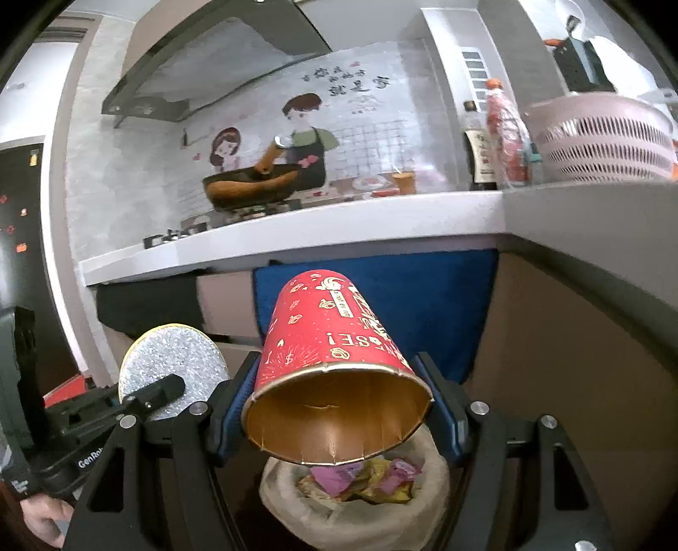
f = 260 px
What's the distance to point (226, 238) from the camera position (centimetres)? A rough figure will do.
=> roughly 39 centimetres
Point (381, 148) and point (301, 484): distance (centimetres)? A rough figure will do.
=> roughly 94 centimetres
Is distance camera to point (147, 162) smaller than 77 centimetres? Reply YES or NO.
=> NO
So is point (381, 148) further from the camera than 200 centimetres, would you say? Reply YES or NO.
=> NO
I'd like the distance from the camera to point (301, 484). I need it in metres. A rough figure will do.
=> roughly 0.27 metres
